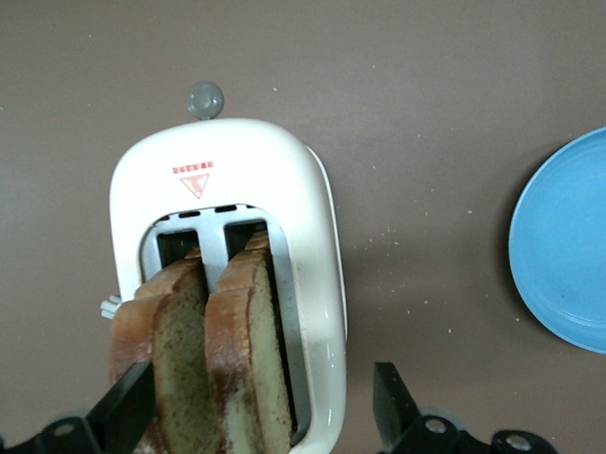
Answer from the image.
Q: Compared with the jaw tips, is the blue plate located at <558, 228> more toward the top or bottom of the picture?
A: Top.
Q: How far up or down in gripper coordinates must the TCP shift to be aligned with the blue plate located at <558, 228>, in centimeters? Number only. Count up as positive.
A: 4.3
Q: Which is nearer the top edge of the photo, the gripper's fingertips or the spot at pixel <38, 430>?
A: The gripper's fingertips.
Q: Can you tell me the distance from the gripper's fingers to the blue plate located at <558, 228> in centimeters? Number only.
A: 31.6
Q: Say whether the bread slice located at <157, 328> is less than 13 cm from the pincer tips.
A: Yes.
